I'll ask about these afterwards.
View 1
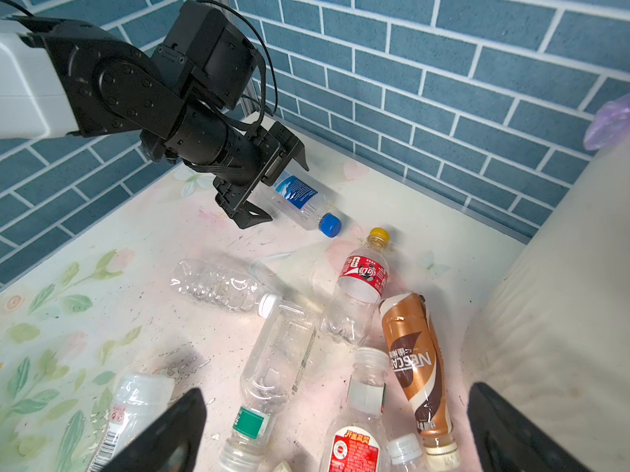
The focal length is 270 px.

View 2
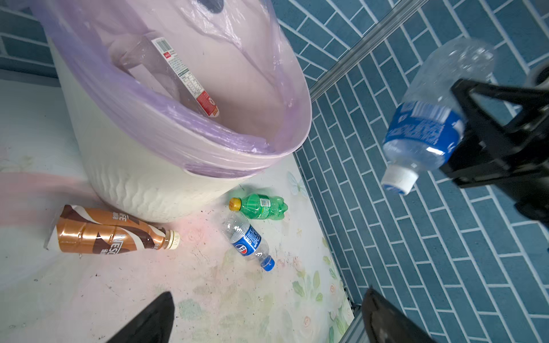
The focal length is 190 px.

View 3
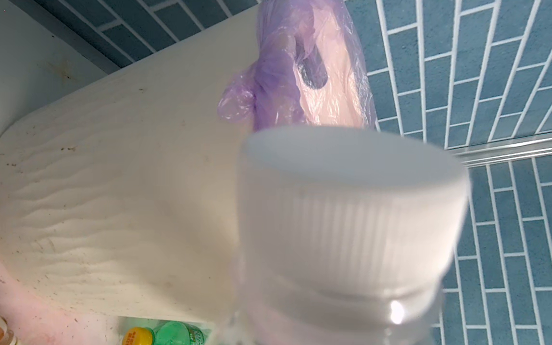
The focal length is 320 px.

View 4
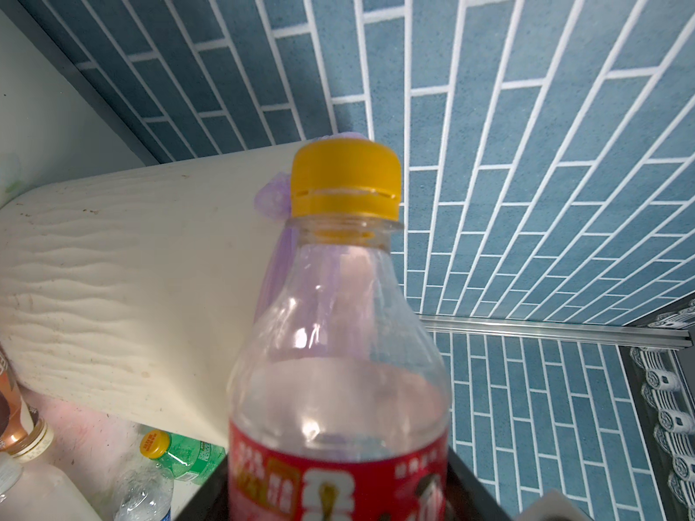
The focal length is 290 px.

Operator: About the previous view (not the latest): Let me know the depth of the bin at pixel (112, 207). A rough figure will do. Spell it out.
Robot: twenty-three centimetres
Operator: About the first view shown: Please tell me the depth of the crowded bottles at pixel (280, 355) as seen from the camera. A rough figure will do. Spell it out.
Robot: thirty centimetres
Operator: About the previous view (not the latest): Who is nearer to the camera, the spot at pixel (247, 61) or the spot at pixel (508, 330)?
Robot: the spot at pixel (247, 61)
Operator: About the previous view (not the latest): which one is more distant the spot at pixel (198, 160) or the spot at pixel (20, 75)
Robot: the spot at pixel (20, 75)
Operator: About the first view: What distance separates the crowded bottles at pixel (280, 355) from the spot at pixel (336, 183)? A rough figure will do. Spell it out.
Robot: thirty-two centimetres
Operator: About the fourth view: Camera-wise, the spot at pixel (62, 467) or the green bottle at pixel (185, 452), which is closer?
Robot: the spot at pixel (62, 467)
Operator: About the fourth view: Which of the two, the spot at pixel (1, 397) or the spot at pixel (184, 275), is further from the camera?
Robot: the spot at pixel (1, 397)
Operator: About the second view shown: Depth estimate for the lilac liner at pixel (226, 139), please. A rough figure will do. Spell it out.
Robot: fourteen centimetres
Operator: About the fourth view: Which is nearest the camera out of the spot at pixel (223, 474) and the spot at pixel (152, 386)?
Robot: the spot at pixel (223, 474)
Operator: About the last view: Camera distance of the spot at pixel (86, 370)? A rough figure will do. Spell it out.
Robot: nineteen centimetres
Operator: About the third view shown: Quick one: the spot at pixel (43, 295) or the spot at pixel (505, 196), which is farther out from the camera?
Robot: the spot at pixel (505, 196)
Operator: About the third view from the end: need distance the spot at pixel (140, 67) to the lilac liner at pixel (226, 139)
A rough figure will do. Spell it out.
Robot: twenty-five centimetres
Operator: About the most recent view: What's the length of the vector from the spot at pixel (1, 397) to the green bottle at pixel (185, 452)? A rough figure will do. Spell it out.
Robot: twenty-three centimetres
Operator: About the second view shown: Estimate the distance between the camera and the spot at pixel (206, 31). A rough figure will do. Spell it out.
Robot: twenty-nine centimetres
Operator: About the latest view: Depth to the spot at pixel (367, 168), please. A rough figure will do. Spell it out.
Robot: eight centimetres
